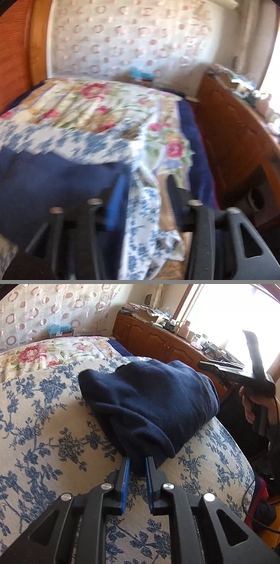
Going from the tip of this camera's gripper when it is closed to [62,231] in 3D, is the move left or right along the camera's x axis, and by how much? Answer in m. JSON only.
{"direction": "left", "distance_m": 0.045}

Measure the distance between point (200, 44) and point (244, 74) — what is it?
27.85 inches

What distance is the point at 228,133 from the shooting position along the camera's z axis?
3.403 feet

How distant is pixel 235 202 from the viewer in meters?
0.860

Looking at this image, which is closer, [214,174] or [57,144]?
[57,144]

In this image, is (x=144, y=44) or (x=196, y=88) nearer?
(x=144, y=44)

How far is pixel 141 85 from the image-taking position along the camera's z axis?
1.587 meters

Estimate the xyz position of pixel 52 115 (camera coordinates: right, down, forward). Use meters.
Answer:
(-0.548, -0.151, 0.695)

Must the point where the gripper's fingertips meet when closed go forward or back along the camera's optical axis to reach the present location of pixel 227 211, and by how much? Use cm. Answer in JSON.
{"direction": "back", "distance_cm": 6.5}

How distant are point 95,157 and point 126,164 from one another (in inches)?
2.33

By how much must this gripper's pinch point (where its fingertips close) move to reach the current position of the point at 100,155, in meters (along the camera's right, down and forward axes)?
(-0.077, -0.011, 0.110)

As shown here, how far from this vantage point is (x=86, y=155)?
0.760 feet

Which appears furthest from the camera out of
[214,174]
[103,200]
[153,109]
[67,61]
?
[67,61]

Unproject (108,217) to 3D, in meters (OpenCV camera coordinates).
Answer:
(-0.018, 0.044, 0.065)

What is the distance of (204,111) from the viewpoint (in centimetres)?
153.0

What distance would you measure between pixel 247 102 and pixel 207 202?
115.9 cm

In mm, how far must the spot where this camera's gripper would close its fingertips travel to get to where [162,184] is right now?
411

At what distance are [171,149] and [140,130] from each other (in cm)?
19.2

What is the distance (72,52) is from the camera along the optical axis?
1.473 m

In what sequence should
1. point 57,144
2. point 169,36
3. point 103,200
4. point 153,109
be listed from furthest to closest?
point 169,36
point 153,109
point 57,144
point 103,200

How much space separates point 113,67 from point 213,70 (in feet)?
4.468

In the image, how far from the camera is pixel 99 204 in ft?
0.230

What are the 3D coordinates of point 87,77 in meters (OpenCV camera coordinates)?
(-0.798, -0.949, 1.761)

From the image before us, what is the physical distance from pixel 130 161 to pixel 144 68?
1.752 metres

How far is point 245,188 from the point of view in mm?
794

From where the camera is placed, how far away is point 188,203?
0.073 metres
